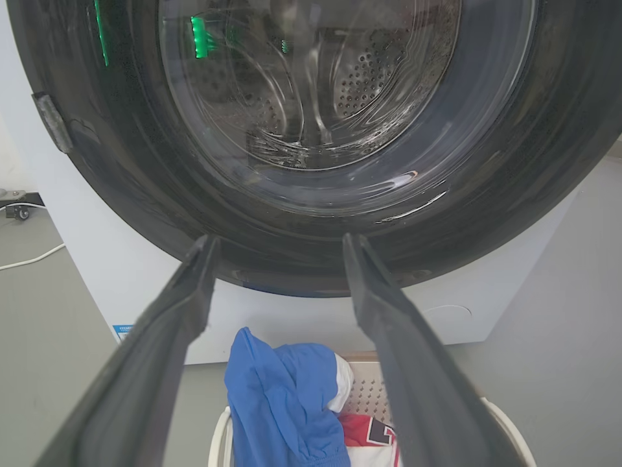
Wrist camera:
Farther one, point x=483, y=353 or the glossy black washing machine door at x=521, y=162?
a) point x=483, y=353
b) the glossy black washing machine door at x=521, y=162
a
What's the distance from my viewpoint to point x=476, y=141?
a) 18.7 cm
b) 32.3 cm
b
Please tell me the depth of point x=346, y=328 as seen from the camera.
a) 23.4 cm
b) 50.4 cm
b
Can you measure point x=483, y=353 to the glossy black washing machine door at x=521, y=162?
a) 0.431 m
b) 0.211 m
a
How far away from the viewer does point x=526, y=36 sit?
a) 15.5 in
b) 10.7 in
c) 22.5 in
b
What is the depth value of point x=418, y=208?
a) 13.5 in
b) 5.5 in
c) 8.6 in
a
